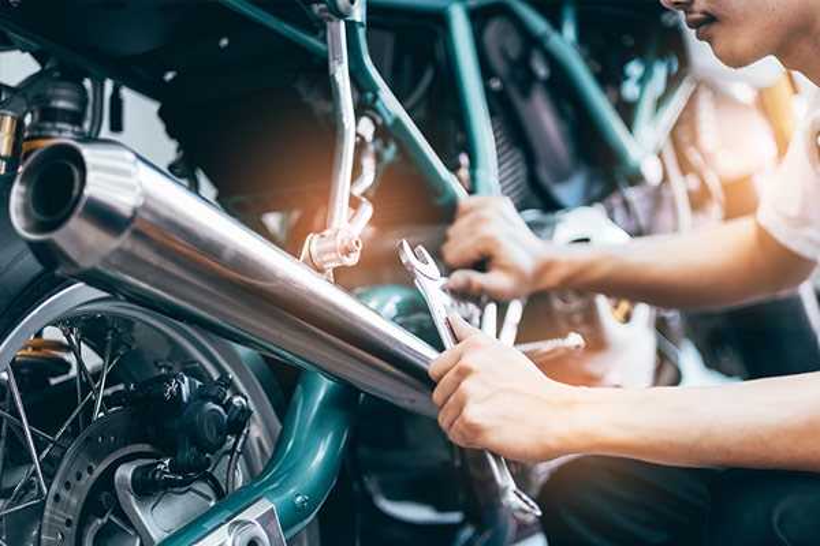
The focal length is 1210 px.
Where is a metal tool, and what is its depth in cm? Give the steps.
Position in the image: (440, 311)
Edges: (405, 240), (525, 519)
Size in pixels = sqrt((525 - 405)**2 + (519 - 240)**2) = 304 px
Physical size ~ 24.7 cm
Depth = focal length * physical size / size in pixels = 1210 * 24.7 / 304 = 98.3 cm
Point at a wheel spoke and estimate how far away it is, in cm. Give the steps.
Position in the image: (26, 427)
Edges: (8, 366), (44, 494)
Size in pixels = sqrt((44 - 8)**2 + (494 - 366)**2) = 133 px
Physical size ~ 9.6 cm
Depth = focal length * physical size / size in pixels = 1210 * 9.6 / 133 = 87.3 cm
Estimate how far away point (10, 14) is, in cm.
88.2
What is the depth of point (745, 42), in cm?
104.3
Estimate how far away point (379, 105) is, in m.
1.11
